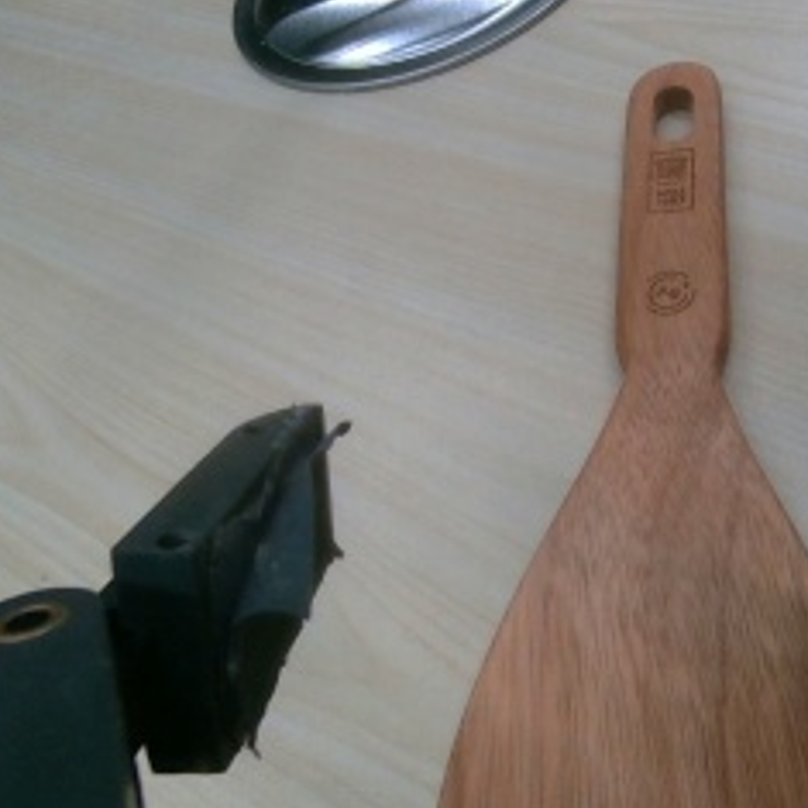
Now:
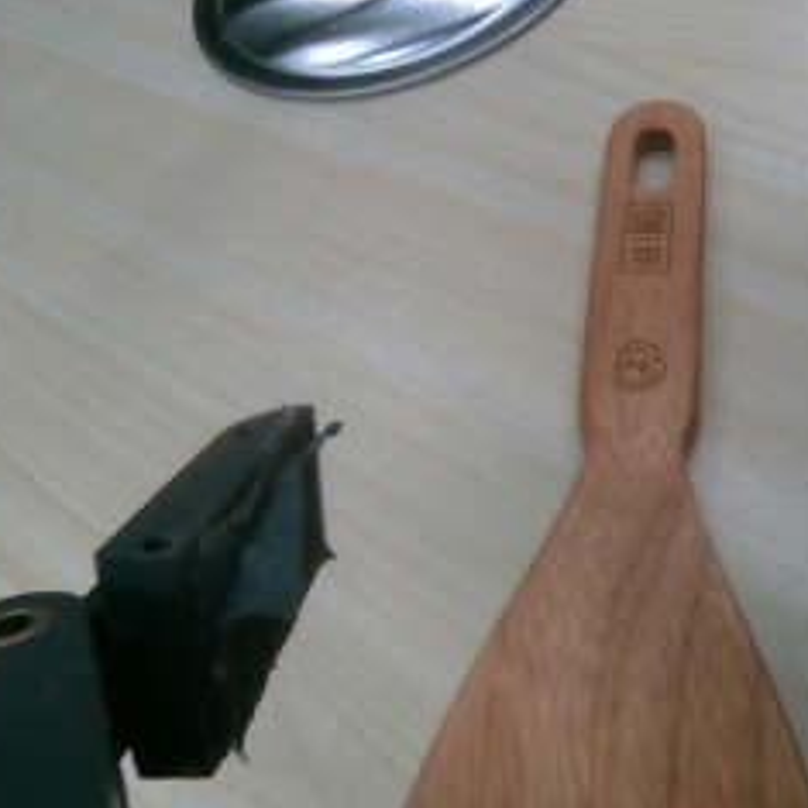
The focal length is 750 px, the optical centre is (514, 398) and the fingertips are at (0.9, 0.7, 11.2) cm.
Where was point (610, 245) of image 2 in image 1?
[636, 190]
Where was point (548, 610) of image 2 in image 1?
[596, 514]
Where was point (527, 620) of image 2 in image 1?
[577, 525]
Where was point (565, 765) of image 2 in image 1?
[620, 650]
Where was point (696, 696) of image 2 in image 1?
[741, 580]
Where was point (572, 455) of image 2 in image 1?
[611, 379]
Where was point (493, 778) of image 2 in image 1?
[552, 670]
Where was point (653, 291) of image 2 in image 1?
[679, 226]
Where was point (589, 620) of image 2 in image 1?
[636, 520]
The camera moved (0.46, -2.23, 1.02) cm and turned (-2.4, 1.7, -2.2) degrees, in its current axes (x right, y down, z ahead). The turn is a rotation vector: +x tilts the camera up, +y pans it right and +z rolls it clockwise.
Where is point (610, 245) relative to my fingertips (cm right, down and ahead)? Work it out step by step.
Match in image 1: (636, 190)
Lens distortion: small
Corrected for the turn = (636, 190) rotated by (2.4, -1.7, 2.2) degrees = (623, 161)
Parallax in y = 161 - 245 = -84 px
Pixels from centre = 161 - 398 = -237 px
Depth = (focal length * move down - pixels from centre * move ahead) / parallax = (750 * (-2.23) - (-237) * 1.02) / (-84) = (-1672.5 - (-241.74)) / (-84) = -1430.76 / (-84) = 17.0 cm
Right of the camera = (x - centre x) * depth / focal length = (610 - 514) * 17.0 / 750 = 2.2 cm
Down from the camera = (y - centre y) * depth / focal length = (245 - 398) * 17.0 / 750 = -3.5 cm
From the fingertips = (right, down, depth) - fingertips = (2.2, -3.5, 17.0) - (0.9, 0.7, 11.2) = (1.3, -4.2, 5.8) cm
If I closed now, would that point be between the fingertips? no
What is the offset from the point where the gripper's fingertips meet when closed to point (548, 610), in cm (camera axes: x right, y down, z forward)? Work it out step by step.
Match in image 1: (596, 514)
Lens distortion: small
Corrected for the turn = (596, 514) rotated by (2.4, -1.7, 2.2) degrees = (569, 484)
Parallax in y = 484 - 610 = -126 px
Pixels from centre = 484 - 398 = 86 px
Depth = (focal length * move down - pixels from centre * move ahead) / parallax = (750 * (-2.23) - 86 * 1.02) / (-126) = (-1672.5 - 87.72) / (-126) = -1760.22 / (-126) = 14.0 cm
Right of the camera = (x - centre x) * depth / focal length = (548 - 514) * 14.0 / 750 = 0.6 cm
Down from the camera = (y - centre y) * depth / focal length = (610 - 398) * 14.0 / 750 = 4.0 cm
From the fingertips = (right, down, depth) - fingertips = (0.6, 4.0, 14.0) - (0.9, 0.7, 11.2) = (-0.3, 3.3, 2.8) cm
If I closed now, would that point be between the fingertips? no
